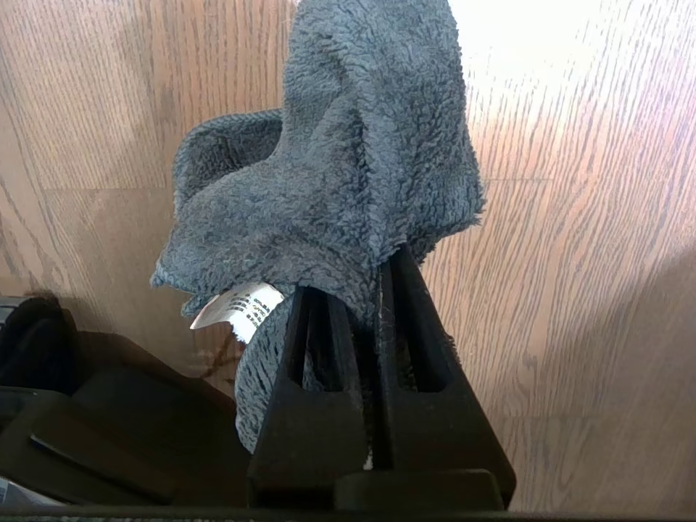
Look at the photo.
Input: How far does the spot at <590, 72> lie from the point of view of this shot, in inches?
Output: Somewhere near 16.7 in.
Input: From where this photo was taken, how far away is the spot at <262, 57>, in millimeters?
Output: Close to 403 mm.
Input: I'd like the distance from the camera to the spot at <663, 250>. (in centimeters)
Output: Maybe 51.1 cm.
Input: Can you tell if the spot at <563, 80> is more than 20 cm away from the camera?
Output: yes
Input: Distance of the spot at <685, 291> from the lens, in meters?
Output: I'd estimate 0.536 m.
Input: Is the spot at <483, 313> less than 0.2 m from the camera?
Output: no
